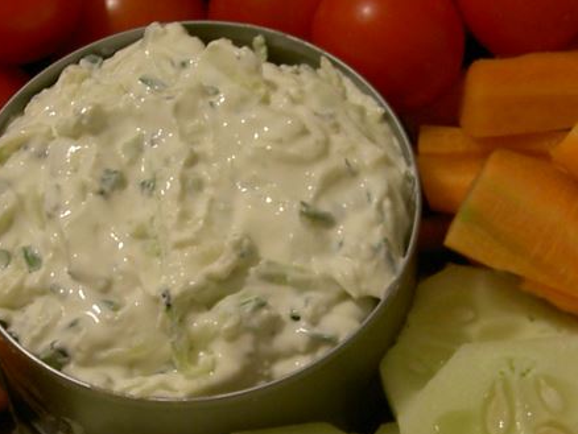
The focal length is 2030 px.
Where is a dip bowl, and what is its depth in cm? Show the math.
Position in the image: (207, 413)
Edge pixels: (13, 405), (421, 199)
Apparent span = √((421 − 13)² + (405 − 199)²) = 457 px
Physical span ≈ 8.4 cm
Distance = focal length × physical span / apparent span = 2030 × 8.4 / 457 = 37.3 cm
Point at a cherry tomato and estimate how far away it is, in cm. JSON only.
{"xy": [385, 34], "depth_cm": 39.4}
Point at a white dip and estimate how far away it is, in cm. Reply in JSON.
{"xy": [190, 215], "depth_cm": 36.3}
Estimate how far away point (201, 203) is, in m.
0.36
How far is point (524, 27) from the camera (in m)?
0.40
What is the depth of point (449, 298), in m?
0.39
